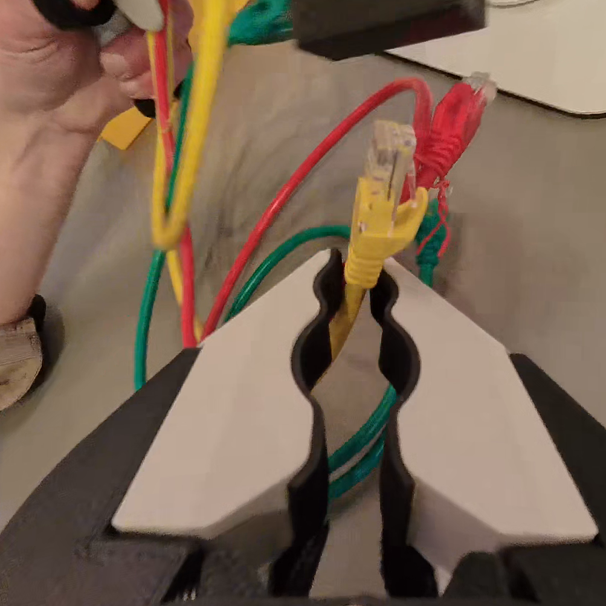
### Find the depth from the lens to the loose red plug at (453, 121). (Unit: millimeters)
138 millimetres.

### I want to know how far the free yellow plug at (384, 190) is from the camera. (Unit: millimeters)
102 millimetres.

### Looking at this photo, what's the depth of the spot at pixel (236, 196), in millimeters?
342 millimetres.

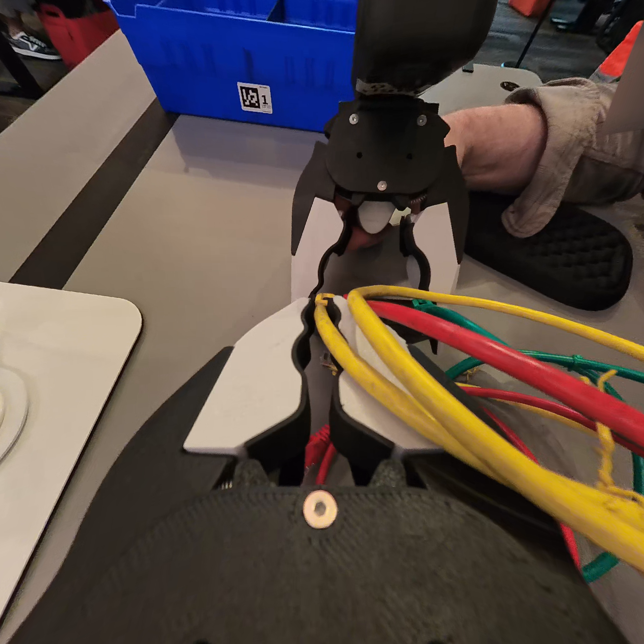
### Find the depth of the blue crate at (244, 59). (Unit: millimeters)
303 millimetres.

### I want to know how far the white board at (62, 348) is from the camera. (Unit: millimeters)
209 millimetres.

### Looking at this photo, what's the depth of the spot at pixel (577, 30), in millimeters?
2778 millimetres.

